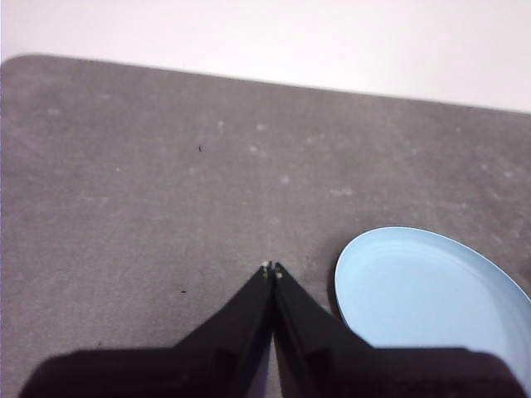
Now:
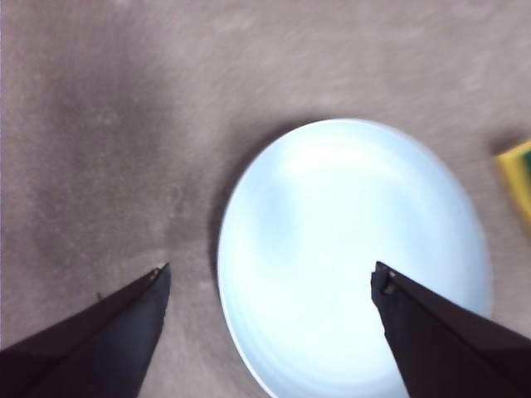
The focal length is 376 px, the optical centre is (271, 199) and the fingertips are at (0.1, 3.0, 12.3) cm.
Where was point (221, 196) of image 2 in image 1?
[334, 260]
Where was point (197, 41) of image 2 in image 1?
[321, 197]
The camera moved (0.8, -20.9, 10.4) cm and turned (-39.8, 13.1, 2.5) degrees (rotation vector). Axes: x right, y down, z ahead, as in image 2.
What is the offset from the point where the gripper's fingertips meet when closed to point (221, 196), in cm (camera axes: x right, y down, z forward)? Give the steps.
Match in image 1: (334, 260)
Lens distortion: small
With the camera's turn undone = (334, 260) rotated by (39.8, -13.1, -2.5) degrees = (243, -25)
Shift in y = -25 - 196 = -221 px
Pixels from centre = -25 - 199 = -224 px
Depth = (focal length * move down - pixels from centre * move ahead) / shift = (376 * (-20.9) - (-224) * 10.4) / (-221) = (-7858.4 - (-2329.6)) / (-221) = -5528.8 / (-221) = 25.0 cm
Right of the camera = (x - centre x) * depth / focal length = (221 - 271) * 25.0 / 376 = -3.3 cm
Down from the camera = (y - centre y) * depth / focal length = (196 - 199) * 25.0 / 376 = -0.2 cm
From the fingertips = (right, down, depth) - fingertips = (-3.3, -0.2, 25.0) - (0.1, 3.0, 12.3) = (-3.4, -3.2, 12.7) cm
Would the fingertips close on that exact spot? no
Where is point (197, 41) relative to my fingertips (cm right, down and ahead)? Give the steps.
Match in image 1: (321, 197)
Lens distortion: small
With the camera's turn undone = (321, 197) rotated by (39.8, -13.1, -2.5) degrees = (225, -119)
Shift in y = -119 - 41 = -160 px
Pixels from centre = -119 - 199 = -318 px
Depth = (focal length * move down - pixels from centre * move ahead) / shift = (376 * (-20.9) - (-318) * 10.4) / (-160) = (-7858.4 - (-3307.2)) / (-160) = -4551.2 / (-160) = 28.4 cm
Right of the camera = (x - centre x) * depth / focal length = (197 - 271) * 28.4 / 376 = -5.6 cm
Down from the camera = (y - centre y) * depth / focal length = (41 - 199) * 28.4 / 376 = -11.9 cm
From the fingertips = (right, down, depth) - fingertips = (-5.6, -11.9, 28.4) - (0.1, 3.0, 12.3) = (-5.7, -14.9, 16.1) cm
Would the fingertips close on that exact spot? no
